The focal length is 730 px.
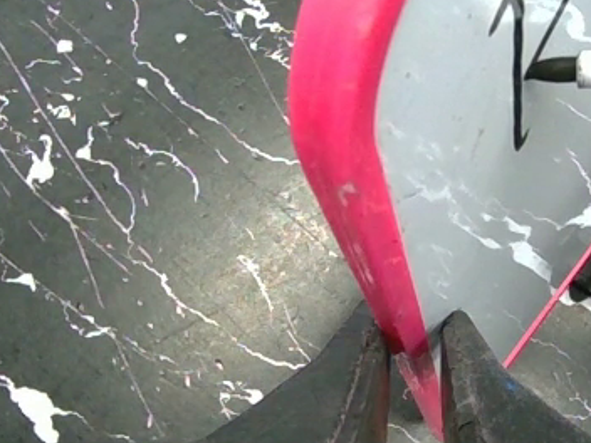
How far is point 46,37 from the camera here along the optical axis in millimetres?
337

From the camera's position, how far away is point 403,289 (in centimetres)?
9.9

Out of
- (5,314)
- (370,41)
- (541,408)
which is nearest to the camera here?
(370,41)

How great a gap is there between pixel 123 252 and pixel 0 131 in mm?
72

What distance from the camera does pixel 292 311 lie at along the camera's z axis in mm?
316

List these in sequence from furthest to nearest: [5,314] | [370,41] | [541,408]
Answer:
[5,314]
[541,408]
[370,41]

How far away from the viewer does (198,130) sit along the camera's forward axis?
0.33m

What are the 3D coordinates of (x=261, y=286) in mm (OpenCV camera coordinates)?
(-13, 28, 318)

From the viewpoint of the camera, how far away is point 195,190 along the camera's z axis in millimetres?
325

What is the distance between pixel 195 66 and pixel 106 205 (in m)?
0.07

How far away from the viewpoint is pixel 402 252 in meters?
0.09

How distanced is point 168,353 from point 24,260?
69 mm

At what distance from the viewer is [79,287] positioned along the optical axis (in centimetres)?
31.6

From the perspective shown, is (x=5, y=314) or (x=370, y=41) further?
(x=5, y=314)

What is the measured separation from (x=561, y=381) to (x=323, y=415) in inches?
10.12

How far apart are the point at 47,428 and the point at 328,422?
246 millimetres

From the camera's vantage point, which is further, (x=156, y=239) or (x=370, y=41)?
(x=156, y=239)

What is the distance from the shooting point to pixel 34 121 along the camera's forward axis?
32.9 cm

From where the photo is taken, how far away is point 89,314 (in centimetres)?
31.4

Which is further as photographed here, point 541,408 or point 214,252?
point 214,252

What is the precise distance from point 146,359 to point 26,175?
0.09 metres

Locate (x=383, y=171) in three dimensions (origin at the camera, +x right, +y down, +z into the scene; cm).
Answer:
(0.9, -0.5, 7.2)

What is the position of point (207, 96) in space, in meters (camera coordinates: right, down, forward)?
(-0.037, -0.055, 0.334)
